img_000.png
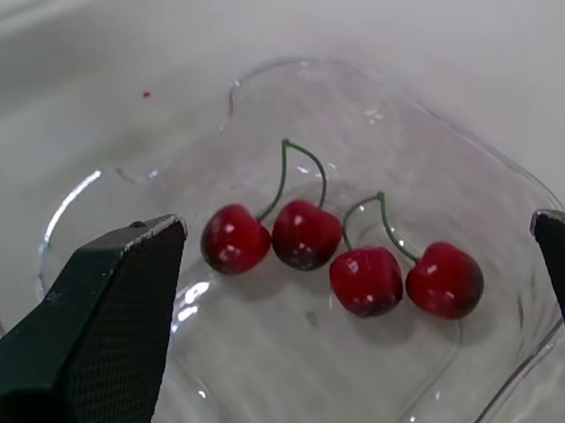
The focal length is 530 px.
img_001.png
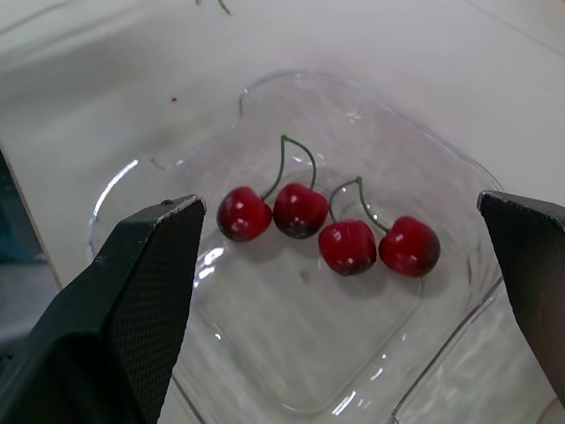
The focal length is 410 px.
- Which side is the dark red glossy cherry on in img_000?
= right
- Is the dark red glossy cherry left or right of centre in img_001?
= right
